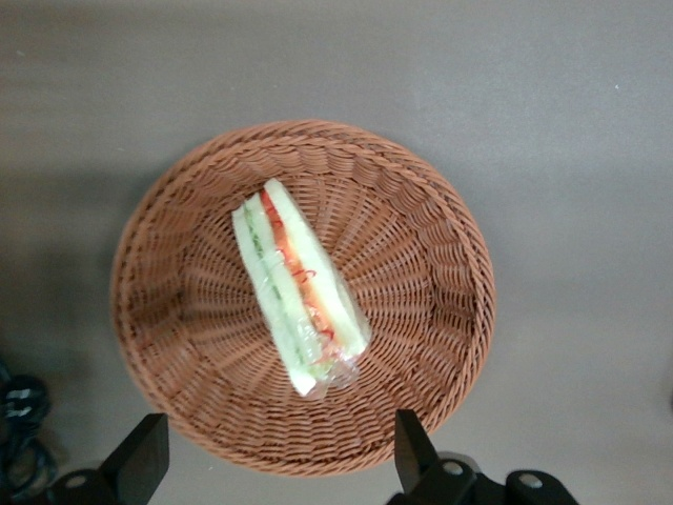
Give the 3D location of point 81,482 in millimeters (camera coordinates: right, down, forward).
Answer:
(-64, 56, 101)

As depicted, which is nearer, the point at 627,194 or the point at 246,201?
the point at 246,201

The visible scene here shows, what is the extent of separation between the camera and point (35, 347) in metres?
0.372

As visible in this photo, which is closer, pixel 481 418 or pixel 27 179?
pixel 27 179

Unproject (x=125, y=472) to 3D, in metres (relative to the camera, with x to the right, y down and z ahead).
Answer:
(-0.060, 0.060, 0.114)

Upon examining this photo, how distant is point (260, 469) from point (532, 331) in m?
0.276

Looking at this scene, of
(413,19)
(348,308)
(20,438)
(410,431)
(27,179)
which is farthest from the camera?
(20,438)

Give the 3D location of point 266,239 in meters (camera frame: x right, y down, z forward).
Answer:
(-0.051, -0.013, 0.284)

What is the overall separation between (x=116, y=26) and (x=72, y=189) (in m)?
0.132

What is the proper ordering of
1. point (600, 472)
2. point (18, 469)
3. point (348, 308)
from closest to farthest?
point (348, 308)
point (18, 469)
point (600, 472)

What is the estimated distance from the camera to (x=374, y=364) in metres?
0.369

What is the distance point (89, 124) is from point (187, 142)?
0.077 meters

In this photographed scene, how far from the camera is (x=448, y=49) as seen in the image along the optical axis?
1.028 feet

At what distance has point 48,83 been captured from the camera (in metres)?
0.312

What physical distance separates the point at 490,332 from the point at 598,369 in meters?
0.164

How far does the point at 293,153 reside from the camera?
0.293 meters

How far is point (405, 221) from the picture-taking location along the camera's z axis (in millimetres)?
338

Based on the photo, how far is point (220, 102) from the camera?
12.55 inches

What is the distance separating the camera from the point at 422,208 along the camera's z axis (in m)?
0.309

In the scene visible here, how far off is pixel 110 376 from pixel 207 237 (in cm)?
17.3

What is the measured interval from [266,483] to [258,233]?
11.19 inches

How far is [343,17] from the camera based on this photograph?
1.002 feet

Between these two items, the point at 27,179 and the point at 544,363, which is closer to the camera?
the point at 27,179
